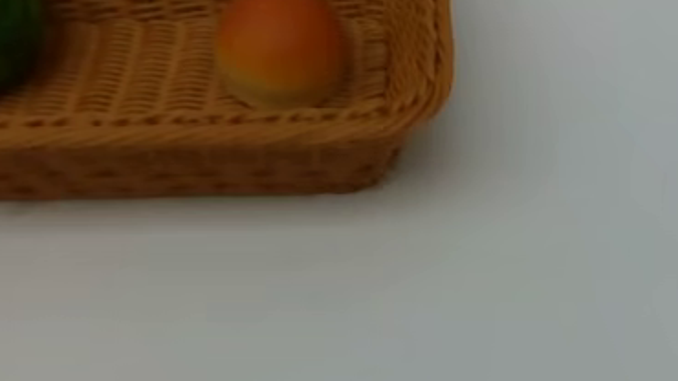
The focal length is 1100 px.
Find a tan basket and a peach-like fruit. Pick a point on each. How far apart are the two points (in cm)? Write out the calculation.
Tan basket: at (132, 154), depth ≈ 50.4 cm
Peach-like fruit: at (281, 39), depth ≈ 54.1 cm
Difference in the image plane ≈ 8.7 cm
Depth difference = 54.1 − 50.4 = 3.7 cm
Straight-line distance = √(difference in the image plane² + depth difference²) = √(8.7² + 3.7²) = 9.5 cm
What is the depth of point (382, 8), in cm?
62.3
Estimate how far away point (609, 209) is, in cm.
52.9
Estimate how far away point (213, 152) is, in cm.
50.3
